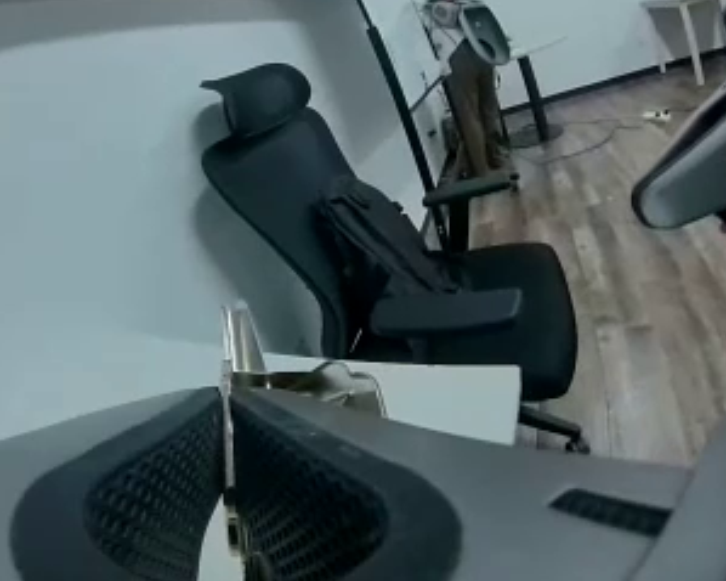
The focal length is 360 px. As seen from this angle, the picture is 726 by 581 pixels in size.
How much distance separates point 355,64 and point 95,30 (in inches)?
60.57

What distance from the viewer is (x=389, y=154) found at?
2052mm

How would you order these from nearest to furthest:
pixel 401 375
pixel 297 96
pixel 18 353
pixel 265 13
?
pixel 401 375 → pixel 18 353 → pixel 297 96 → pixel 265 13

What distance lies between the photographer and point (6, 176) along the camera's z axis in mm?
388

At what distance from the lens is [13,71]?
1.196ft

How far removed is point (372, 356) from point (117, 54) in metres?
0.93

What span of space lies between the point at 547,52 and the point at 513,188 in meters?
2.02

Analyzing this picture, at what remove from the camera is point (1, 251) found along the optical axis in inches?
15.54

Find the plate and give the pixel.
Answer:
(239, 368)

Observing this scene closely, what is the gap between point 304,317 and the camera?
1214 mm

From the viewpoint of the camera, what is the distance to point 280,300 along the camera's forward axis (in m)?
1.10

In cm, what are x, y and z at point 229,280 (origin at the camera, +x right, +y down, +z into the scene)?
(-33.3, -1.8, 90.0)

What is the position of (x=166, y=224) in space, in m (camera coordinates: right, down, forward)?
(-0.424, -0.136, 0.716)

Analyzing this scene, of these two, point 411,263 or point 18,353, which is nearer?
point 18,353

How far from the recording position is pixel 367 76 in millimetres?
1920

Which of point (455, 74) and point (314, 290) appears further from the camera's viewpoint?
point (455, 74)

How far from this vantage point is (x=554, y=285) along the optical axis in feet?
3.17

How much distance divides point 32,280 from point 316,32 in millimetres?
1561
